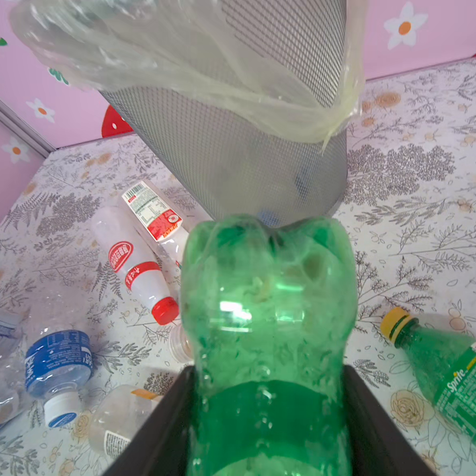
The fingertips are 20 centimetres off the tabletop.
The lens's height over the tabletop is 30 centimetres.
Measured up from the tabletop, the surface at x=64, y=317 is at 0 centimetres.
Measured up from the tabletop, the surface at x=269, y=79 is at 22 centimetres.
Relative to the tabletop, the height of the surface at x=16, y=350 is 0 centimetres.
